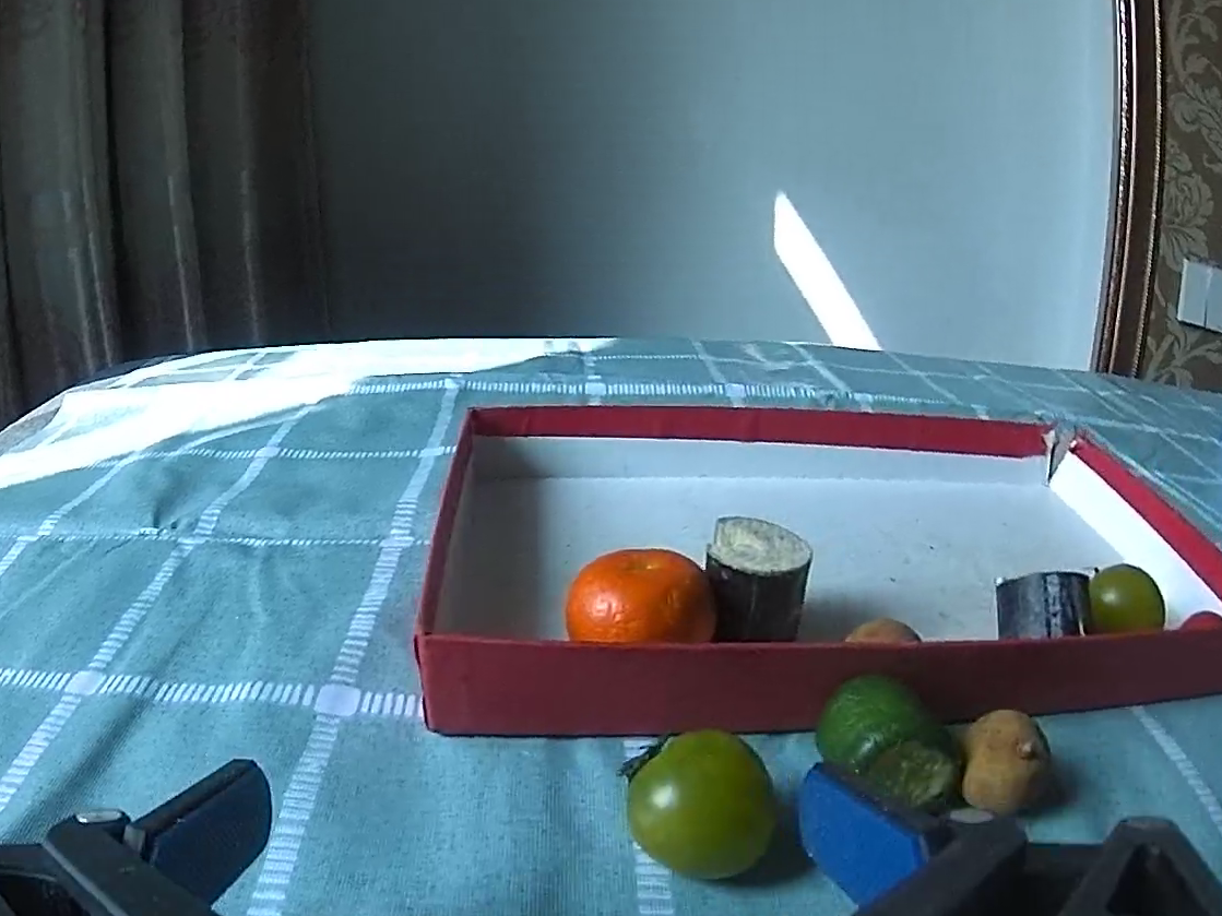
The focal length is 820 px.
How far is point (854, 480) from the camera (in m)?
0.375
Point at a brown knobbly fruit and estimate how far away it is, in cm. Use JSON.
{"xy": [1010, 759], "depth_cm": 17.9}
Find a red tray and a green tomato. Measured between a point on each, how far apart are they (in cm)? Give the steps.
Red tray: at (828, 675), depth ≈ 20.8 cm
Green tomato: at (701, 805), depth ≈ 16.9 cm
Gap in the image plane ≈ 4.8 cm
Depth gap = 20.8 - 16.9 = 3.9 cm
Straight-line distance = √(gap in the image plane² + depth gap²) = √(4.8² + 3.9²) = 6.2 cm
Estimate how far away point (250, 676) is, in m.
0.245
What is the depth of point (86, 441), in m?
0.457
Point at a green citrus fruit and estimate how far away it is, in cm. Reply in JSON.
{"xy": [885, 737], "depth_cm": 18.6}
